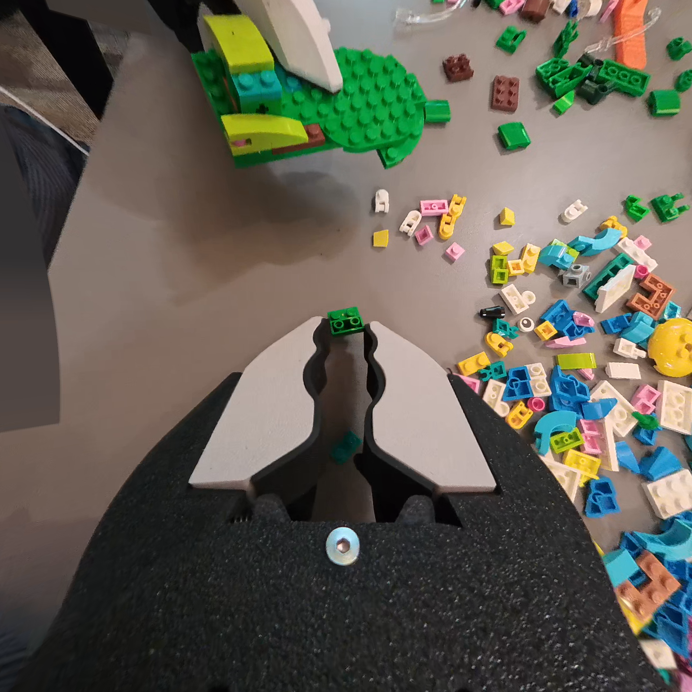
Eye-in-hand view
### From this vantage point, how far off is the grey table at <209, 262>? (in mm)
167 mm

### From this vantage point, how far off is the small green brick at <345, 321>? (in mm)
148 mm

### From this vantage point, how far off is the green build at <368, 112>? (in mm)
132 mm

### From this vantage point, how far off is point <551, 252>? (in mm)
164 mm

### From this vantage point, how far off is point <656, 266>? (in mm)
171 mm

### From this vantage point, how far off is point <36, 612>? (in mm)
129 mm

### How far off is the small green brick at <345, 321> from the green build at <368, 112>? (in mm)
96 mm

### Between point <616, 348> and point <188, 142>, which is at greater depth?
Point <188, 142>

